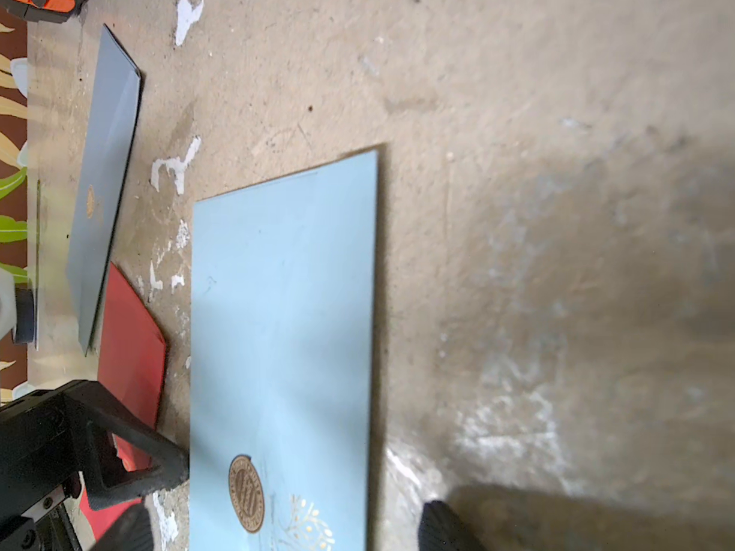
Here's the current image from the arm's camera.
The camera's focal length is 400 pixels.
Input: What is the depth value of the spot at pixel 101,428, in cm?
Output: Approximately 19.1 cm.
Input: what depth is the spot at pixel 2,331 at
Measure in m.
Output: Approximately 0.148 m.
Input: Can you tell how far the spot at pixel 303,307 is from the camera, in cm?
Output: Approximately 12.7 cm.
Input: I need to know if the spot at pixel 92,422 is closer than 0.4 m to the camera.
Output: Yes.
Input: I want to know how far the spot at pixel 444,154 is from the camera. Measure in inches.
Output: Approximately 3.9 in.
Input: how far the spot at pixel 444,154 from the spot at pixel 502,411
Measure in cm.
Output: Approximately 5.4 cm.
